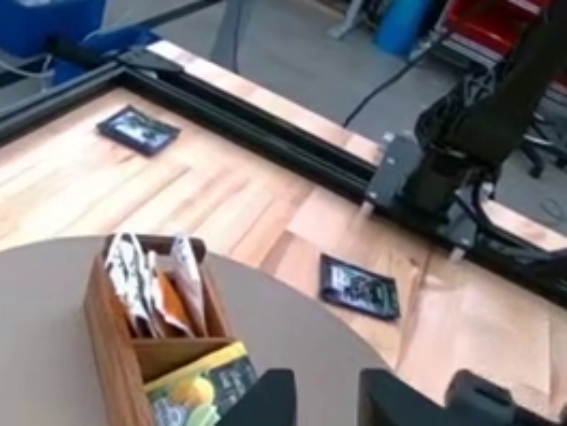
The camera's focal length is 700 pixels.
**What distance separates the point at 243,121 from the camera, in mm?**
797 mm

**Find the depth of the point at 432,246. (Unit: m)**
0.740 m

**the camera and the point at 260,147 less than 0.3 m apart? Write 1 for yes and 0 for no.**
0

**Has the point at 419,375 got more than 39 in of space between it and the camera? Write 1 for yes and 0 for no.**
0

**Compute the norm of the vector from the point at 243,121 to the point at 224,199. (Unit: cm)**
15.6 cm

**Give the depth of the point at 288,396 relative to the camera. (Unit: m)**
0.091 m

